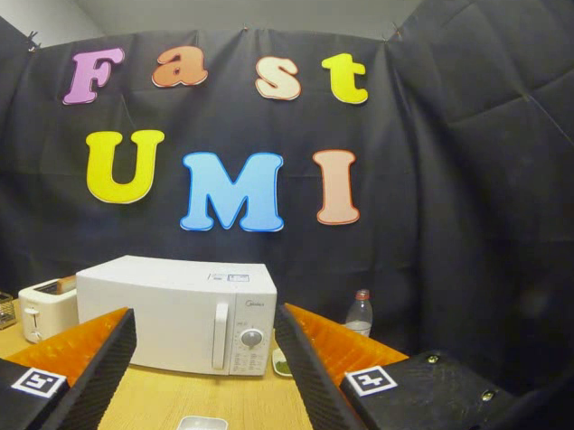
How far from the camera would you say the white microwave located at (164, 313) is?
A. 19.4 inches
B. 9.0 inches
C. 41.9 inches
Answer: A
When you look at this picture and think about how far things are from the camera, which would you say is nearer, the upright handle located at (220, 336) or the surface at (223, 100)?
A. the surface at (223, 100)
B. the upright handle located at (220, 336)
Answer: B
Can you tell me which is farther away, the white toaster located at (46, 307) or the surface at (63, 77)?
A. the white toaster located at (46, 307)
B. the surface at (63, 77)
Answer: B
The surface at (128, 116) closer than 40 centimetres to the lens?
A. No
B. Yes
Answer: A
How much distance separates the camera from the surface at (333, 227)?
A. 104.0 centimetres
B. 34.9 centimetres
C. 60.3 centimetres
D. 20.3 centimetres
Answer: A
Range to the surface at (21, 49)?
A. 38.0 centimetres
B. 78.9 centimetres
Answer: B
